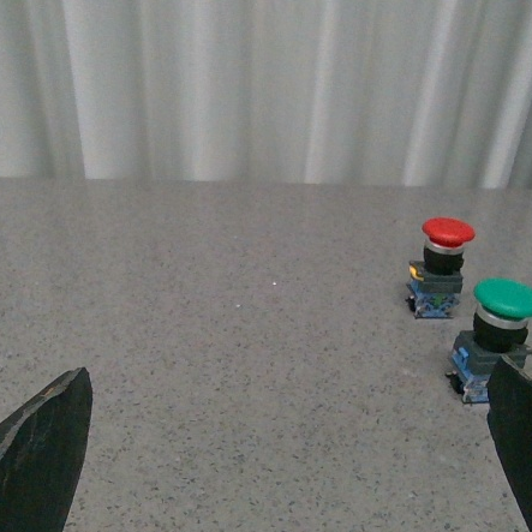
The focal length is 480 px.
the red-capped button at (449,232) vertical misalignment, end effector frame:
7.9 centimetres down
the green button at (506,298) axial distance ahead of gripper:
15.8 centimetres
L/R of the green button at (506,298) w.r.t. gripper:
right
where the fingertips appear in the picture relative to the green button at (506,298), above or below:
below
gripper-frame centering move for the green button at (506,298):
14.9 centimetres right, then 8.0 centimetres down
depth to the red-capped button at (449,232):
35.6 centimetres
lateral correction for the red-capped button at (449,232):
15.0 centimetres right
